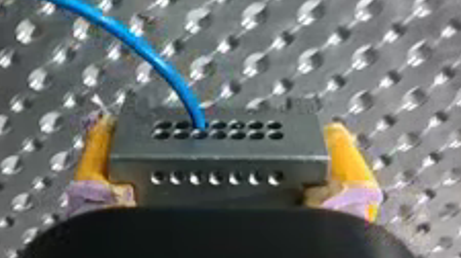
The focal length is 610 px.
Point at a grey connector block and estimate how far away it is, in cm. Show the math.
Location: (246, 162)
Edges: (111, 150), (329, 155)
Size in the image = √((329 - 111)² + (155 - 150)²) = 218 px
True size ≈ 4.6 cm
Depth = focal length × true size / size in the image = 610 × 4.6 / 218 = 12.9 cm
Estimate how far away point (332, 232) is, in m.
0.087
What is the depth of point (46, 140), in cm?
24.5
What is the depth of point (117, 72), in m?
0.229
